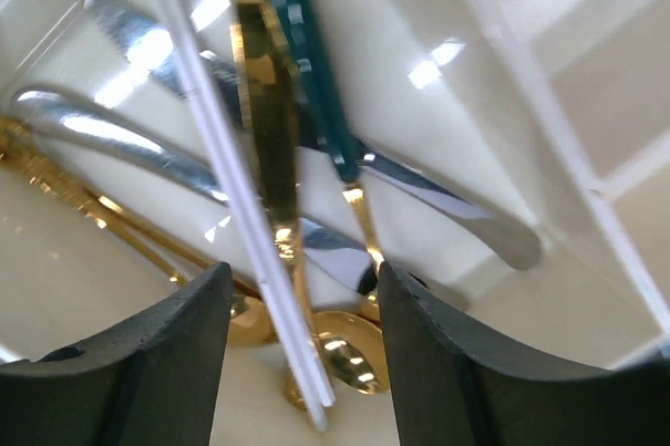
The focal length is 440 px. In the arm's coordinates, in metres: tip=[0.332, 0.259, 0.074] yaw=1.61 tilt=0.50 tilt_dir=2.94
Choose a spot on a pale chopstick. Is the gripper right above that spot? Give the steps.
Pale chopstick: pixel (203, 100)
Going straight down, the gripper lands at: (292, 219)
Gap right in the picture: about -0.034 m
Gap up in the picture: about 0.051 m
Picture right, in the arm's axes = (cos(yaw), sin(yaw)) = (cos(1.61), sin(1.61)) = (-0.039, 0.999)
Picture up, in the arm's axes = (-sin(yaw), cos(yaw)) = (-0.999, -0.039)
Move = gap right * picture right + gap up * picture up = -0.034 * (-0.039, 0.999) + 0.051 * (-0.999, -0.039) = (-0.050, -0.036) m
New position = tip + move = (0.332, 0.259) + (-0.050, -0.036) = (0.282, 0.223) m
Length of the move = sqrt((-0.050)^2 + (-0.036)^2) = 0.062 m
Lined up (within 0.02 m)? 0.062 >= 0.02, so no
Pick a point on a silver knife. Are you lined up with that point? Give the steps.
Silver knife: pixel (130, 26)
Going straight down, the gripper lands at: (292, 219)
Gap right in the picture: about -0.058 m
Gap up in the picture: about 0.077 m
Picture right, in the arm's axes = (cos(yaw), sin(yaw)) = (cos(1.61), sin(1.61)) = (-0.039, 0.999)
Picture up, in the arm's axes = (-sin(yaw), cos(yaw)) = (-0.999, -0.039)
Move = gap right * picture right + gap up * picture up = -0.058 * (-0.039, 0.999) + 0.077 * (-0.999, -0.039) = (-0.075, -0.061) m
New position = tip + move = (0.332, 0.259) + (-0.075, -0.061) = (0.257, 0.198) m
Length of the move = sqrt((-0.075)^2 + (-0.061)^2) = 0.097 m
Lined up (within 0.02 m)? 0.097 >= 0.02, so no
